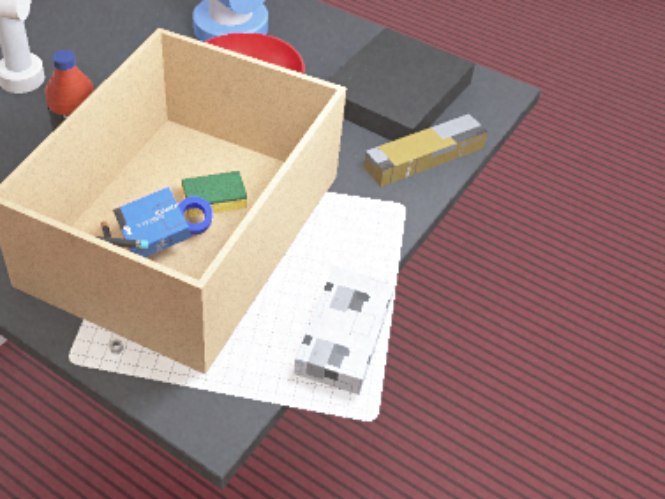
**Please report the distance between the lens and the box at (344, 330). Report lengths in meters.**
1.12 m

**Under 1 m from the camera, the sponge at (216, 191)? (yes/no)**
no

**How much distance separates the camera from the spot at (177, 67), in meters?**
1.32 m

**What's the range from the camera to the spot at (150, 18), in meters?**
1.60 m

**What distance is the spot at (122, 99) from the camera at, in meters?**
1.25 m

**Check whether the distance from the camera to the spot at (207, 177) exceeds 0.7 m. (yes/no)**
yes

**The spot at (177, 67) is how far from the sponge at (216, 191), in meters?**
0.21 m

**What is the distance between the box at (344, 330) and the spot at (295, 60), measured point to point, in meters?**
0.53 m

